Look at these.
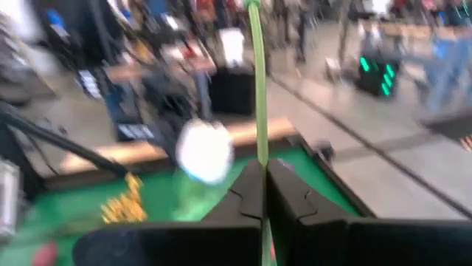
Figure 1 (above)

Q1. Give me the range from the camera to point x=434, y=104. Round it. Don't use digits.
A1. Two hundred eighty-five centimetres

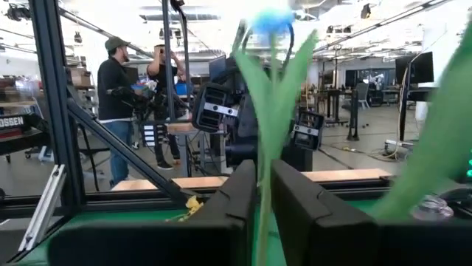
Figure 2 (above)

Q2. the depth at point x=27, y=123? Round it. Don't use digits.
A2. Sixty-five centimetres

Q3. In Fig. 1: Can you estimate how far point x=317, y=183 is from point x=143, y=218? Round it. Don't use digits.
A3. Forty-one centimetres

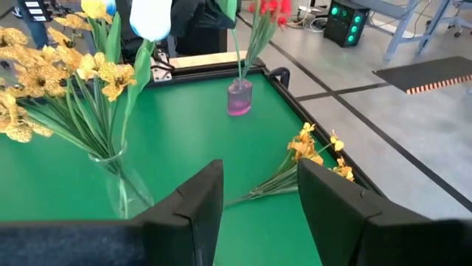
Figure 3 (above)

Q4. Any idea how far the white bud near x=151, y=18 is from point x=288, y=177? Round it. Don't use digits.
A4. Thirty-four centimetres

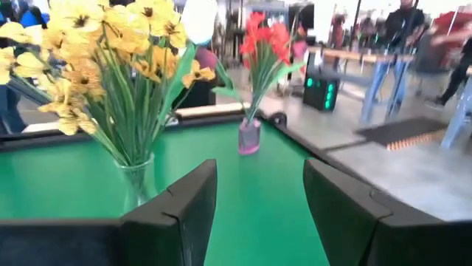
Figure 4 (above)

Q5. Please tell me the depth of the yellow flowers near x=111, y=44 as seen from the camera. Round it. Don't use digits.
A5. Twenty-three centimetres

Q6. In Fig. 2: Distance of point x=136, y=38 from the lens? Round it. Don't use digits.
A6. Four hundred sixty centimetres

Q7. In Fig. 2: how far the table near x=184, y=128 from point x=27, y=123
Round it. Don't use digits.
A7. One hundred eighteen centimetres

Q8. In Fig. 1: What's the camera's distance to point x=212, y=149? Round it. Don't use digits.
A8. Seventeen centimetres

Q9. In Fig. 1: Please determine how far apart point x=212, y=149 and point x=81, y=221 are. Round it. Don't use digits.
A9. Fifty-two centimetres

